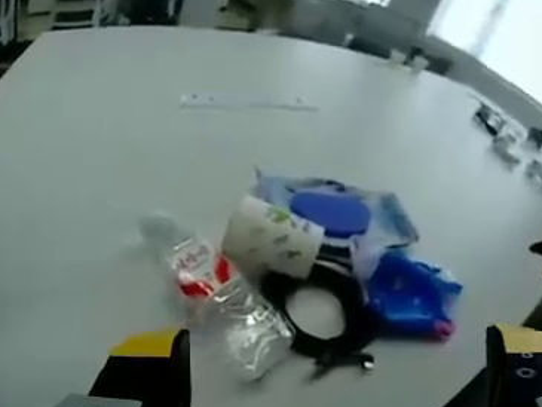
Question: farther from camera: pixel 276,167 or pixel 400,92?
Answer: pixel 400,92

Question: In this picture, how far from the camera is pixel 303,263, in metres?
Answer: 0.270

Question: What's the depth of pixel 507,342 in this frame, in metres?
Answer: 0.072

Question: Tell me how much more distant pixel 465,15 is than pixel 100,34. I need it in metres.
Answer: 1.253

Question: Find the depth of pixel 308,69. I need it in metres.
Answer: 0.859

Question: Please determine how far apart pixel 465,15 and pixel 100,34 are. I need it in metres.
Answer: 2.769

